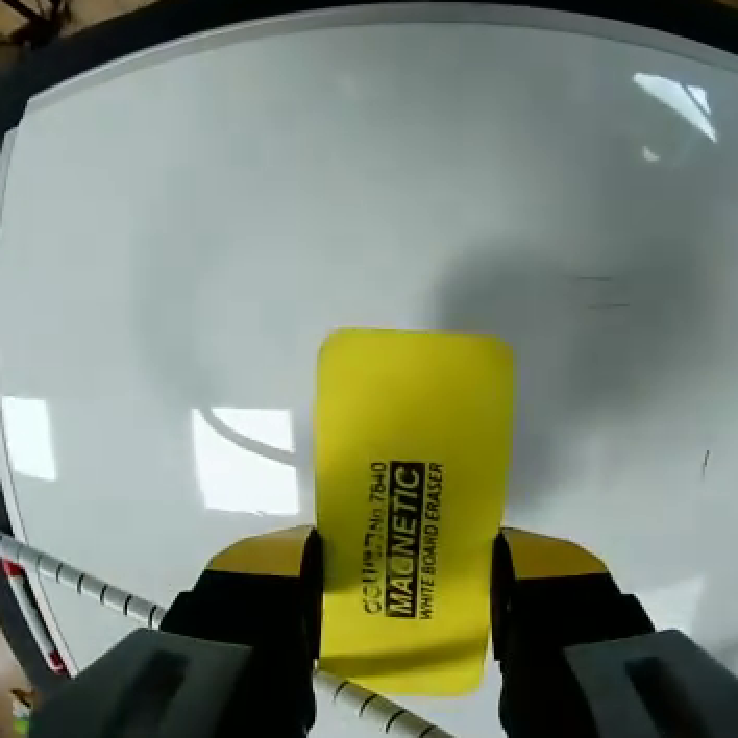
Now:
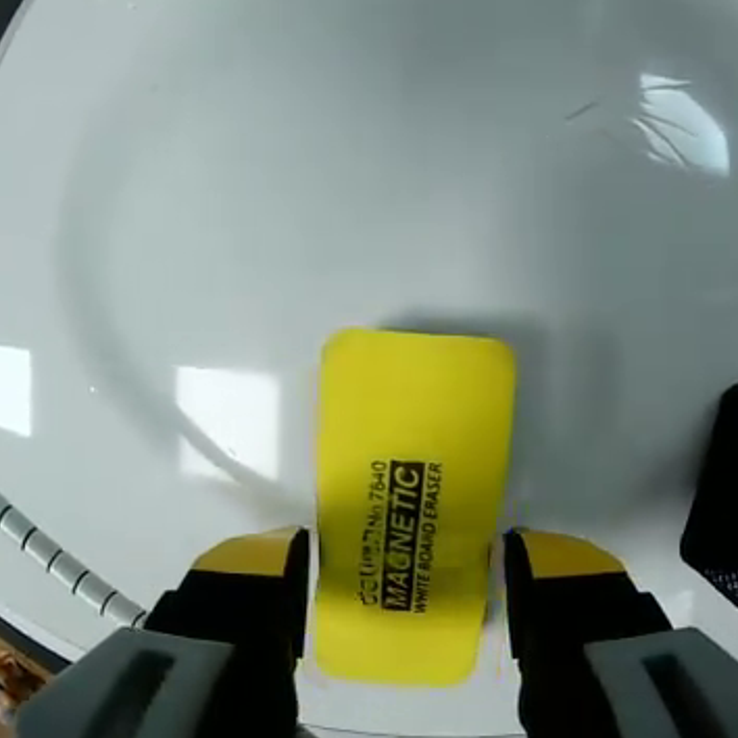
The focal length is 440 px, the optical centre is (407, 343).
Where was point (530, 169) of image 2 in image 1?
hidden
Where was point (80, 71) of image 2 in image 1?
[110, 521]
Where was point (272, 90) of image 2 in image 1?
hidden
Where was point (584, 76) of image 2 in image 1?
hidden
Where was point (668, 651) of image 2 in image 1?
on the gripper
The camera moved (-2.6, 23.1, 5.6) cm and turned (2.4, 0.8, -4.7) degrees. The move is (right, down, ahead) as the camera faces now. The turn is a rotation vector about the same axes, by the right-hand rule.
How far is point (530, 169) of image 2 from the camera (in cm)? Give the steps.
Same point in image 1: hidden, so can't triangulate
Estimated depth ≈ 13.3 cm
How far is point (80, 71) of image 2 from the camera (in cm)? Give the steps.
Same point in image 1: (110, 521)
Lens distortion: too large to triangulate
Estimated depth ≈ 13.8 cm
